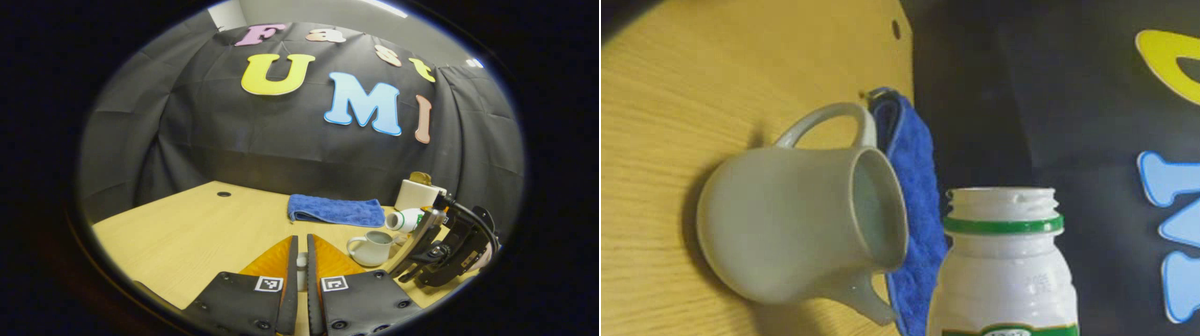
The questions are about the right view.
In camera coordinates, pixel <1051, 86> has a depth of 49.0cm.
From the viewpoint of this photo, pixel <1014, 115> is 49.7cm away.
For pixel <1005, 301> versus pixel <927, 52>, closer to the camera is pixel <1005, 301>.
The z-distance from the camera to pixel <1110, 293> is 37.5cm.
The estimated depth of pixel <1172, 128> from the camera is 39.6cm.
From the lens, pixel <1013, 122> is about 49.4cm away.
